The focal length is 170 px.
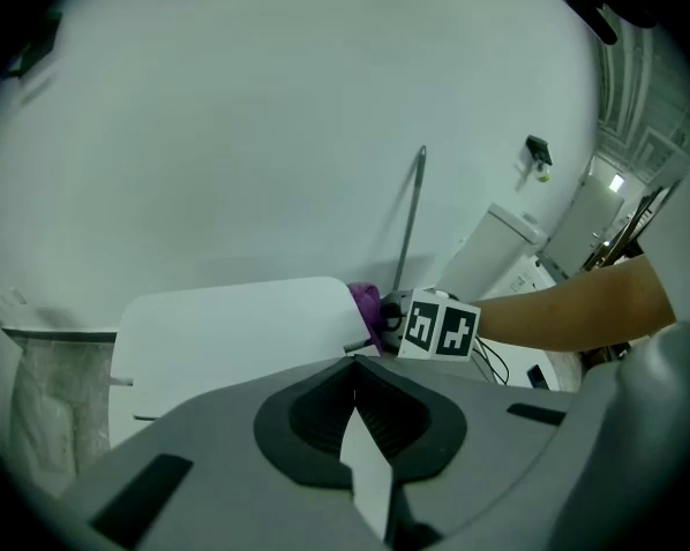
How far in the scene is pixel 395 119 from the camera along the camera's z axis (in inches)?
12.52

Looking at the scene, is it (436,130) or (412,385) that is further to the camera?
(436,130)

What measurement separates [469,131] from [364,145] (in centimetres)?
37.6

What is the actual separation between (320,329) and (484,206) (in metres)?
0.923

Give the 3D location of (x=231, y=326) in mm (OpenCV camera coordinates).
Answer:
(-155, 71, 212)

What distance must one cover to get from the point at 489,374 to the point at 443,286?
0.852ft

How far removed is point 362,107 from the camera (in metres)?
0.284

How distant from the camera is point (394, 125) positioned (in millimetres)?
329

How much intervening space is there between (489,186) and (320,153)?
0.756m

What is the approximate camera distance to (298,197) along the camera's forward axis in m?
0.395

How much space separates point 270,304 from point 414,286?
0.862m

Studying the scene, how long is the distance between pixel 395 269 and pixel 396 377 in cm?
71.5

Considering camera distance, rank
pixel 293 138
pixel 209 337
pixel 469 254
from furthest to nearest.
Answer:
pixel 469 254 → pixel 293 138 → pixel 209 337

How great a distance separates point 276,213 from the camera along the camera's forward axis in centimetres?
40.2

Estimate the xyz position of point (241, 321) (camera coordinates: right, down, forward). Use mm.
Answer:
(-144, 64, 222)

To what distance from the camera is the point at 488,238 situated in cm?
31.9

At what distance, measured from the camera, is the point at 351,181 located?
0.411m

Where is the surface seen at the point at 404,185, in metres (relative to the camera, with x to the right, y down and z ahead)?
(0.176, -0.270, 0.468)

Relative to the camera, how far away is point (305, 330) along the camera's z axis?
243 millimetres

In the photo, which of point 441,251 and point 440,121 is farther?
point 441,251

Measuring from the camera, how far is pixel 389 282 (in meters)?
0.830

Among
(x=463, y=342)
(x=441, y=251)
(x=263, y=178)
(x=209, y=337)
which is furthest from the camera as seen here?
(x=441, y=251)

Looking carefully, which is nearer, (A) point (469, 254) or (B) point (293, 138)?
(B) point (293, 138)
